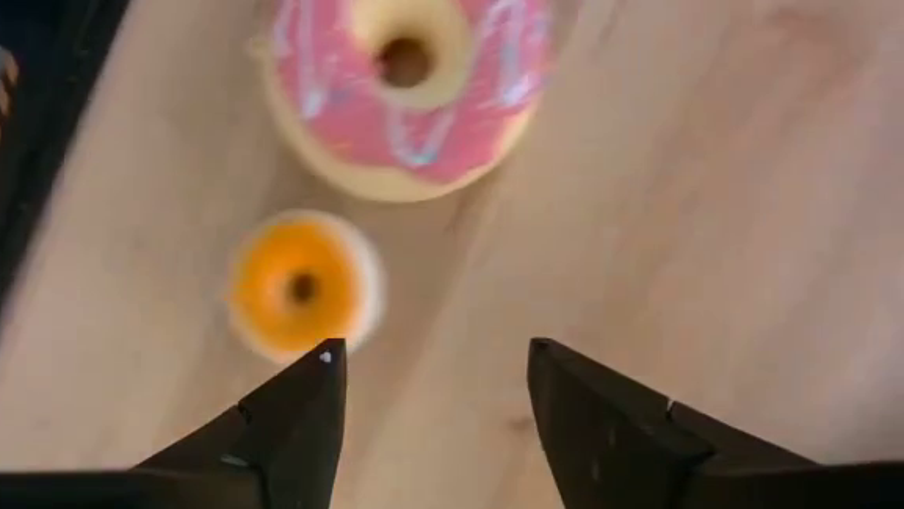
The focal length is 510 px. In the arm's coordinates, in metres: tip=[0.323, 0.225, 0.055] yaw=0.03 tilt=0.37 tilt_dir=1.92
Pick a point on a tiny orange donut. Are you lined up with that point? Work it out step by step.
Tiny orange donut: pixel (300, 288)
Spot straight below the gripper: (454, 335)
Gap right in the picture: about -0.047 m
Gap up in the picture: about 0.015 m
Picture right, in the arm's axes = (cos(yaw), sin(yaw)) = (cos(0.03), sin(0.03)) = (1.000, 0.030)
Picture up, in the arm's axes = (-sin(yaw), cos(yaw)) = (-0.030, 1.000)
Move = gap right * picture right + gap up * picture up = -0.047 * (1.000, 0.030) + 0.015 * (-0.030, 1.000) = (-0.047, 0.014) m
Target = tip + move = (0.323, 0.225) + (-0.047, 0.014) = (0.276, 0.239) m
Length of the move = sqrt((-0.047)^2 + 0.014^2) = 0.049 m
Lined up (within 0.02 m)? 0.049 >= 0.02, so no
